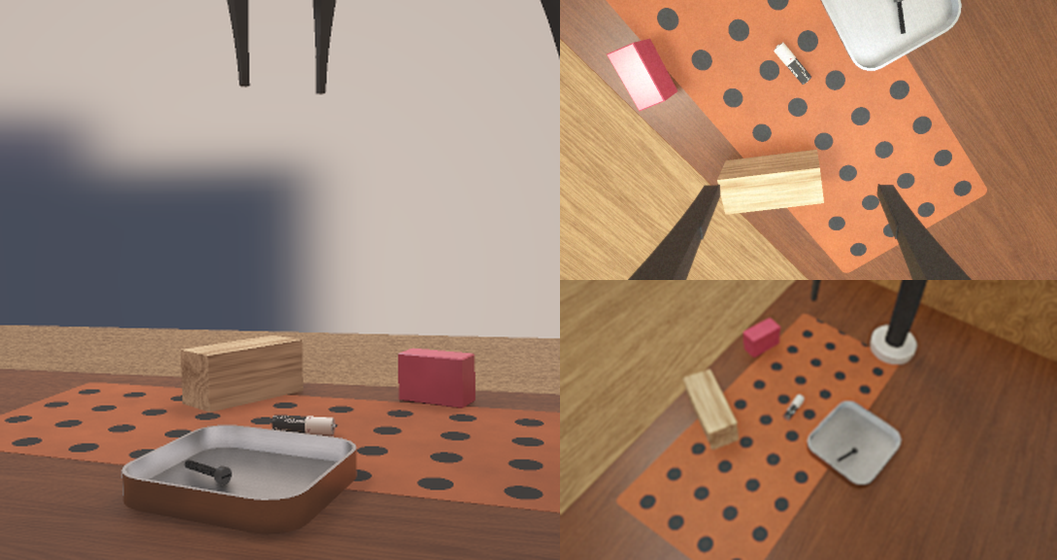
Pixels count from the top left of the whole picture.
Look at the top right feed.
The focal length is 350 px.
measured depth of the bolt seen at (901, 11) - 14.9 inches
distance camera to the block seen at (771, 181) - 15.7 inches
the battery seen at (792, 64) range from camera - 15.4 inches
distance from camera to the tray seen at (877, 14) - 15.2 inches
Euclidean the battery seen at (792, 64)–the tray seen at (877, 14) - 4.2 inches
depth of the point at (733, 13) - 15.1 inches
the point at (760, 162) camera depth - 16.8 inches
